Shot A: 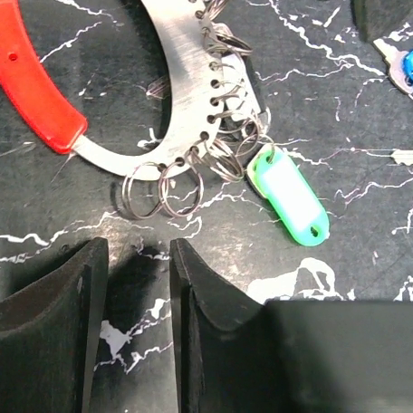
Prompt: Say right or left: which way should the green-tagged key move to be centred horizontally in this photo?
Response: left

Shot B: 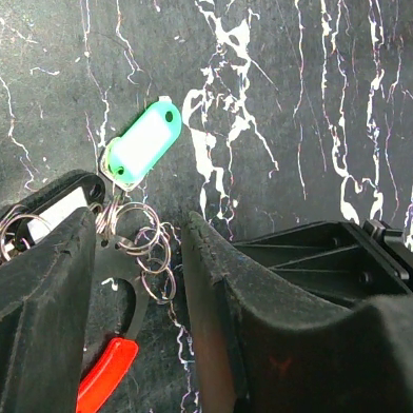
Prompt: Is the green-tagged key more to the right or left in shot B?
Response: left

